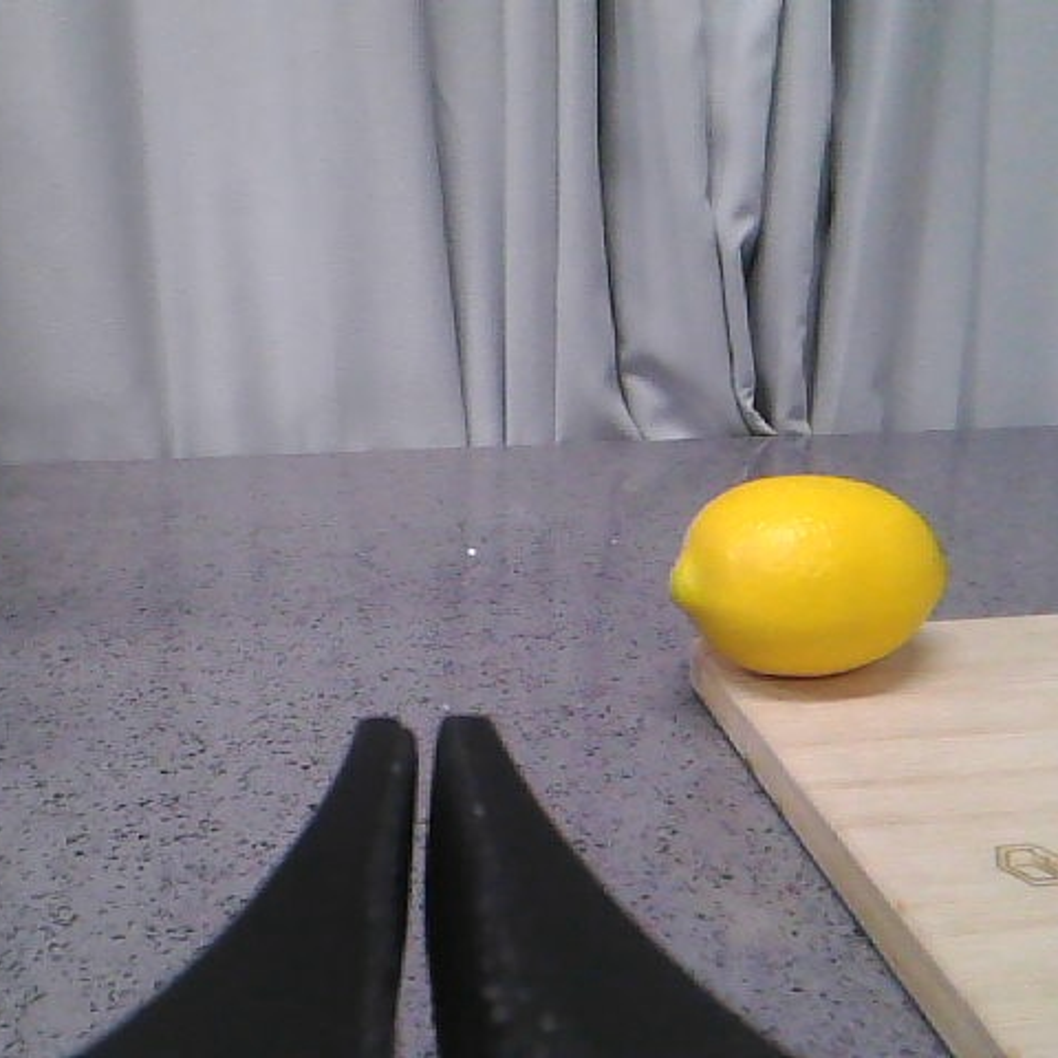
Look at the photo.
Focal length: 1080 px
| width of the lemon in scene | 0.08 m |
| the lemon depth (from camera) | 0.33 m |
